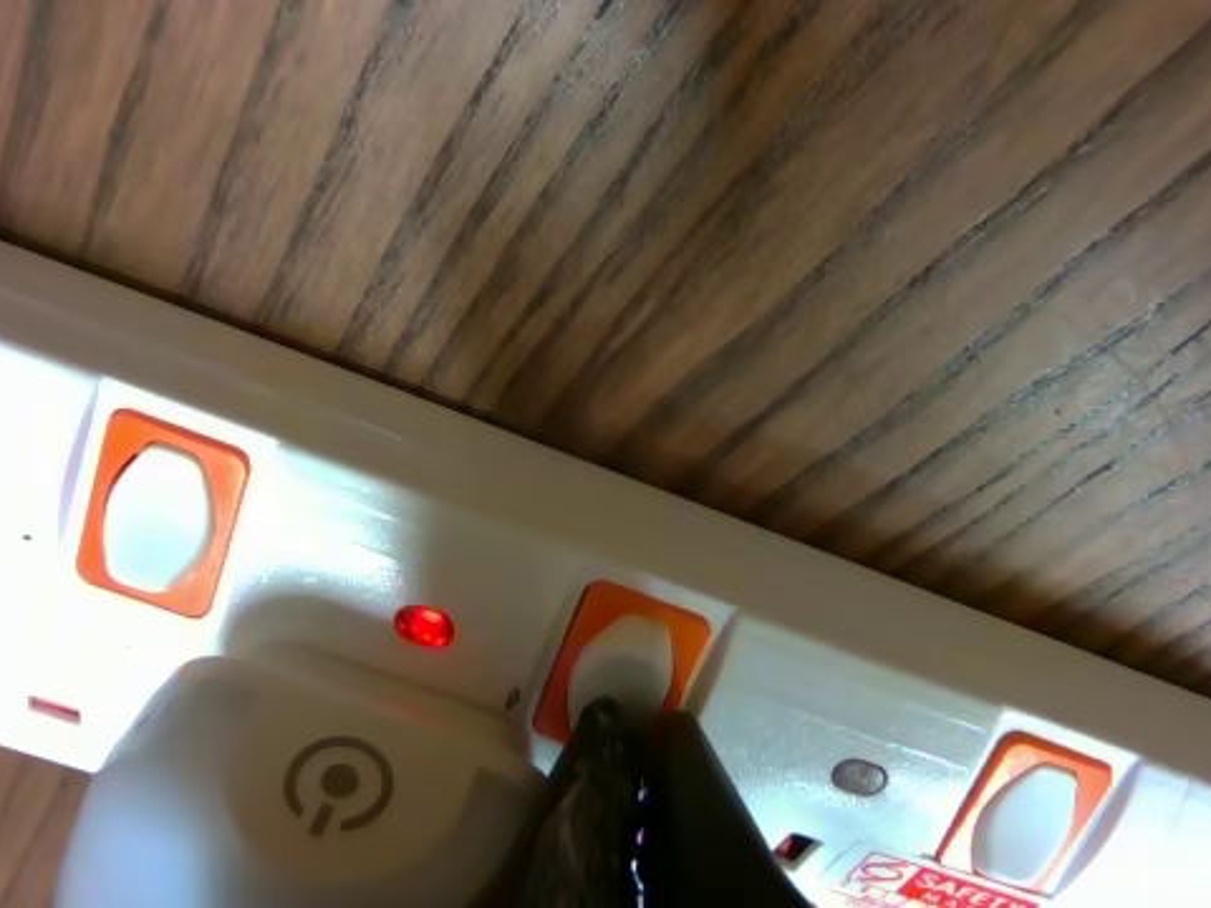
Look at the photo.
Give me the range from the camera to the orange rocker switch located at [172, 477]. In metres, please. 0.086 metres
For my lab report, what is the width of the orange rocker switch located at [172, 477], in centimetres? 1.5 centimetres
